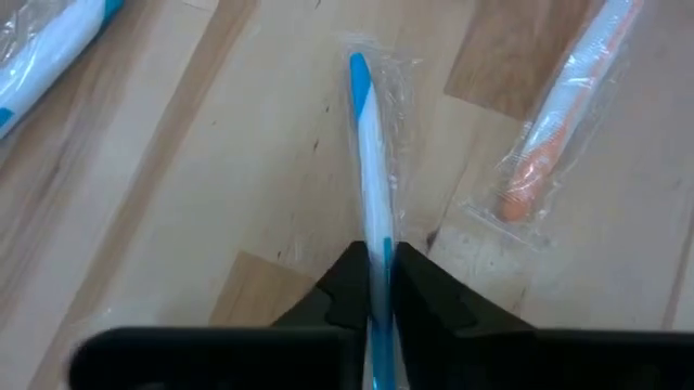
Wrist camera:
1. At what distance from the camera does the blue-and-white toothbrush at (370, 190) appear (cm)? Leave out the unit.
10.8
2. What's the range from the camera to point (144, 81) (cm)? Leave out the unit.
12.0
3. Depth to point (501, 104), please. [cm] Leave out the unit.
11.5
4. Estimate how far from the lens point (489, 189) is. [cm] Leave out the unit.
11.1
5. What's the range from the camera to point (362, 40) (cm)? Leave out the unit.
12.0
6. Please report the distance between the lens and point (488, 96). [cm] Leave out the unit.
11.6
